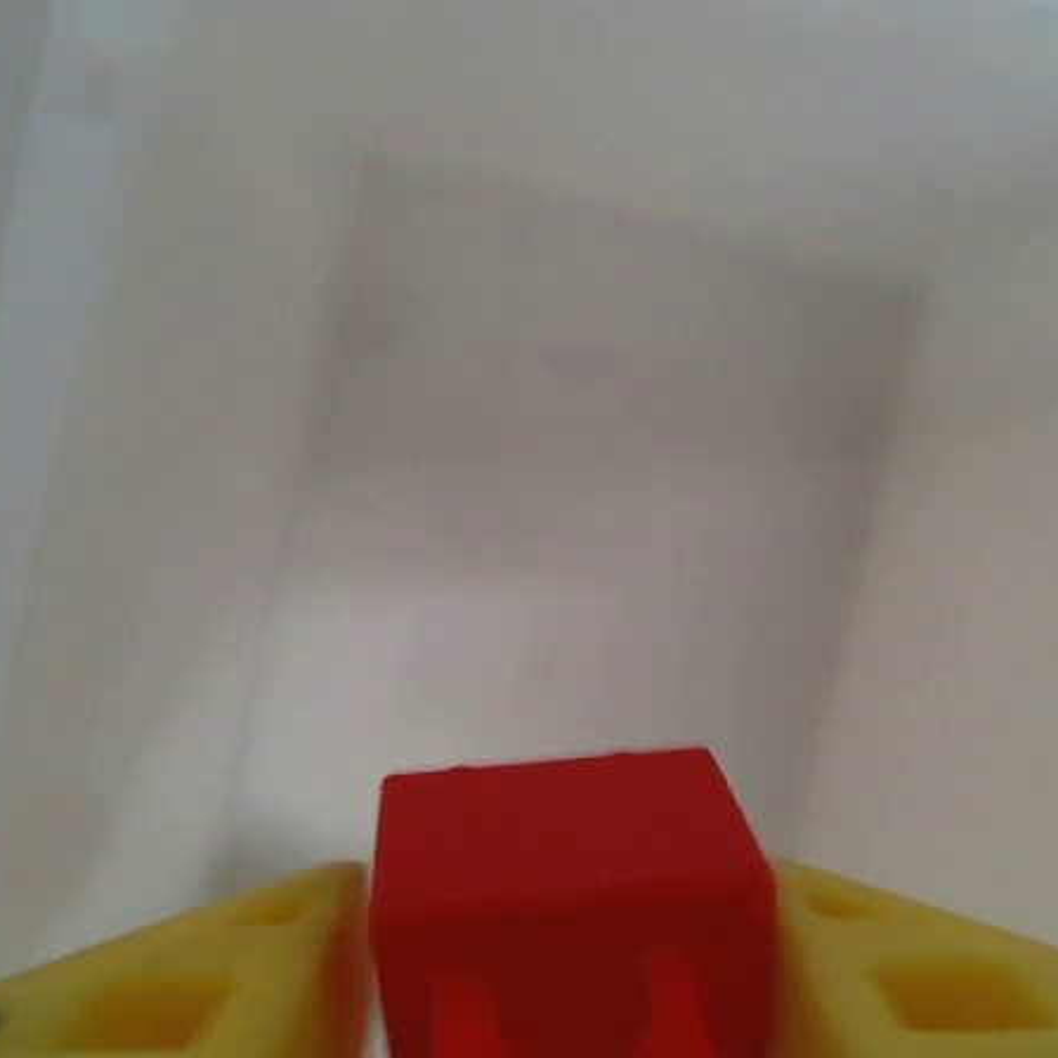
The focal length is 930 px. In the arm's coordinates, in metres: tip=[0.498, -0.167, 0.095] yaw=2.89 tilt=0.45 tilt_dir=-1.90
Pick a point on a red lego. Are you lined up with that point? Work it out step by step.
Red lego: at (570, 922)
Going straight down, the gripper lands at: (555, 911)
Offset right in the image ≈ 0.000 m
Offset up in the image ≈ 0.006 m
Image right, in the arm's axes = (cos(yaw), sin(yaw)) = (cos(2.89), sin(2.89)) = (-0.969, 0.249)
Image up, in the arm's axes = (-sin(yaw), cos(yaw)) = (-0.249, -0.969)
Move = offset right × image right + offset up × image up = 0.000 × (-0.969, 0.249) + 0.006 × (-0.249, -0.969) = (-0.001, -0.006) m
New position = tip + move = (0.498, -0.167) + (-0.001, -0.006) = (0.497, -0.173) m
Distance to move = √((-0.001)² + (-0.006)²) = 0.006 m
Lined up (within 0.02 m)? 0.006 < 0.02, so yes
